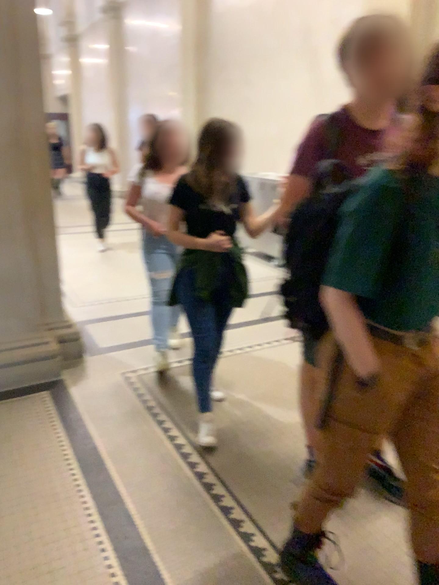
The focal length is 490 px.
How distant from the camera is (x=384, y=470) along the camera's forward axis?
6.78ft

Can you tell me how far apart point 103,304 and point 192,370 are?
6.66ft

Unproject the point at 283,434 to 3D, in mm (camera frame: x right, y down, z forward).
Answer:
(321, 730, 2508)

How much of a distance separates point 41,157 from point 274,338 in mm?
2021

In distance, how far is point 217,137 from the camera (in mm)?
2186

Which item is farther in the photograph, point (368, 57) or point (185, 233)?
point (185, 233)

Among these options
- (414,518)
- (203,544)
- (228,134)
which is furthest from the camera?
(228,134)

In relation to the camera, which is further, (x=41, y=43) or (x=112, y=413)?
(x=41, y=43)

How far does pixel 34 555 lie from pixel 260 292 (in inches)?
133

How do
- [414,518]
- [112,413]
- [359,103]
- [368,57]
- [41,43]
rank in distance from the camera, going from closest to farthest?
1. [414,518]
2. [368,57]
3. [359,103]
4. [112,413]
5. [41,43]

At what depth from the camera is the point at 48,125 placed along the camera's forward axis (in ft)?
9.68

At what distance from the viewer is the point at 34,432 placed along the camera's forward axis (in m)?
2.50

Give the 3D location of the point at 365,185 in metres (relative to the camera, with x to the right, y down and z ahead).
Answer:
(0.32, -0.23, 1.09)

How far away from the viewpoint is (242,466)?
88.7 inches

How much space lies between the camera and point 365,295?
116 centimetres

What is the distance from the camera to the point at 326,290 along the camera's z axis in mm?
1228

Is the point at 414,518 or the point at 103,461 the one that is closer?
the point at 414,518

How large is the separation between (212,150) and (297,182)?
0.63m

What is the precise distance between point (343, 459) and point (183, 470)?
1.06 m

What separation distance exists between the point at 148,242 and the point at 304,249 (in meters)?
2.04

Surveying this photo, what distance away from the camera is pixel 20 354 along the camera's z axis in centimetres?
292

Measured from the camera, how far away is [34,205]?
2910 millimetres

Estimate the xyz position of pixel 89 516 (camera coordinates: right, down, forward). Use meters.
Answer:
(-0.52, 0.89, 1.94)
